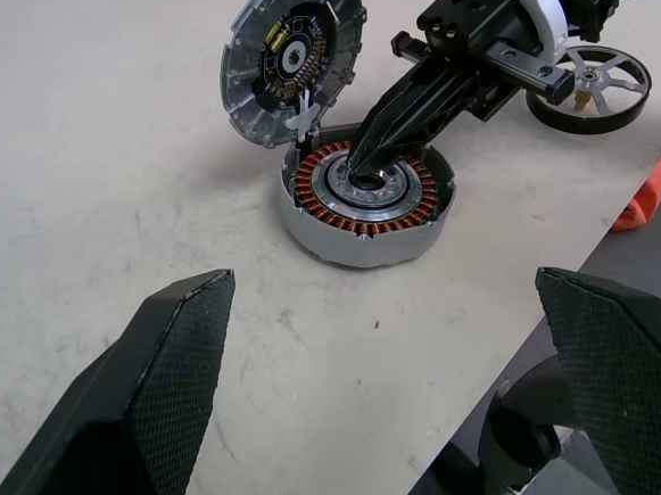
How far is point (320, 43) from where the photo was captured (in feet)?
0.681

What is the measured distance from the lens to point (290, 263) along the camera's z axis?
23.1 centimetres

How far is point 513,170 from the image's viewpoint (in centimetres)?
28.9

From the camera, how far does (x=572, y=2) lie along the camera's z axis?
21.0 cm

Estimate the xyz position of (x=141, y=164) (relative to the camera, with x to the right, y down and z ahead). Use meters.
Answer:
(-0.115, -0.051, 0.274)

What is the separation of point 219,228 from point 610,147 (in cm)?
27.2

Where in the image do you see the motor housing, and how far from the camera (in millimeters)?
(366,199), 227 millimeters

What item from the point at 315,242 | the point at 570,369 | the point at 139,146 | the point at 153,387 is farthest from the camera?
the point at 139,146

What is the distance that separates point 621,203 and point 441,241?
124 millimetres

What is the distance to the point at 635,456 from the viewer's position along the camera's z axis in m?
0.070

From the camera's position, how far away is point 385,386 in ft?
0.624

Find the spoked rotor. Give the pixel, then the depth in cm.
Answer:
[586,88], 31.7 cm

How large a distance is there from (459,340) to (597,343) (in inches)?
5.06

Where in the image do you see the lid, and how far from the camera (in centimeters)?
[292, 57], 20.2 centimeters

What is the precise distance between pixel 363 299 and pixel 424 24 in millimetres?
139

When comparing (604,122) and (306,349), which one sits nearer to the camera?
(306,349)

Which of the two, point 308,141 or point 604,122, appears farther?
point 604,122

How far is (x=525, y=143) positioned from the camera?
0.309 metres

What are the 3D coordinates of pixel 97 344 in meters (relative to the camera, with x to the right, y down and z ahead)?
(-0.103, 0.043, 0.198)

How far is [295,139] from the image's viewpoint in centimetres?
23.7
